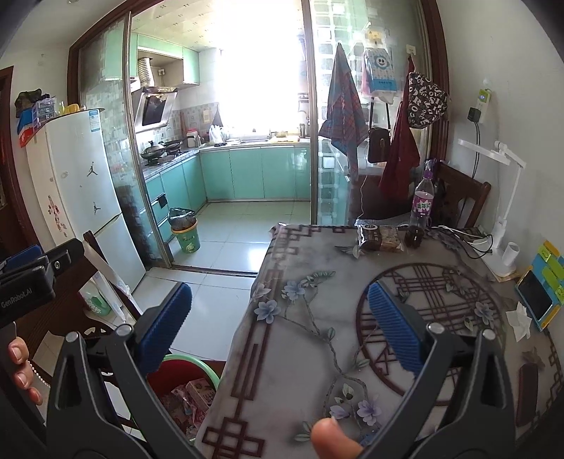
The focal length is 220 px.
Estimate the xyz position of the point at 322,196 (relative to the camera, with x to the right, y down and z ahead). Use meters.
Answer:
(0.247, -0.146, 1.279)

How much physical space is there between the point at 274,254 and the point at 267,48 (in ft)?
9.605

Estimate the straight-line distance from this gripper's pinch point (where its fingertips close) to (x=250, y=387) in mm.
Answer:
311

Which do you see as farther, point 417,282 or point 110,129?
point 110,129

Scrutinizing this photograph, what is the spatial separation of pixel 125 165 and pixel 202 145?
1596 mm

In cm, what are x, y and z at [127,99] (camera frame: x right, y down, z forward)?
(-106.4, -84.4, 104.9)

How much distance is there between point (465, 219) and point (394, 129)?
572 mm

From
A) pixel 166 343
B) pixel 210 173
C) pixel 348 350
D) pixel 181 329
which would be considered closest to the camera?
pixel 166 343

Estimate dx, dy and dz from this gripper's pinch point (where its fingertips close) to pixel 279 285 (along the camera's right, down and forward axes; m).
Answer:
(-0.006, 0.125, 0.401)

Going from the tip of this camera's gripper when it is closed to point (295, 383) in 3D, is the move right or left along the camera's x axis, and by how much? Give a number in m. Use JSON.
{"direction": "right", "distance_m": 0.024}

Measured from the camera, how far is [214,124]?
9.517 ft

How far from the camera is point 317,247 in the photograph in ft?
2.177

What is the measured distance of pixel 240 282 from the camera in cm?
158.0

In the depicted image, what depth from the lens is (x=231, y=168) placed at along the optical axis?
2.701 metres

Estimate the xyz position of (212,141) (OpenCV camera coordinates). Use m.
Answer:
(-0.953, -1.117, 2.779)

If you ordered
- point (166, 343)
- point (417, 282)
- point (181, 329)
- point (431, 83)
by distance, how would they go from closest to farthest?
point (166, 343)
point (417, 282)
point (431, 83)
point (181, 329)

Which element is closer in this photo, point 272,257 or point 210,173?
point 272,257

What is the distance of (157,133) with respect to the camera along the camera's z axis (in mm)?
2369

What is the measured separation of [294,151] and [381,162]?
5.220 ft

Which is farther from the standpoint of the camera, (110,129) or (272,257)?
(110,129)

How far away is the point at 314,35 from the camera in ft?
2.670

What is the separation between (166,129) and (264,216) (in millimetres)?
1903

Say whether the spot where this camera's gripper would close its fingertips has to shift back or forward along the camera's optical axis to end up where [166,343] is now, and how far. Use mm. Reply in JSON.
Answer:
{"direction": "back", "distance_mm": 53}

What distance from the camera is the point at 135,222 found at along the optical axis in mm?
1577

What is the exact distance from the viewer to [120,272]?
1317 millimetres

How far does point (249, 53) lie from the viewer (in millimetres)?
2328

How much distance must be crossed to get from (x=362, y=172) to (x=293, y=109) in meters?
1.972
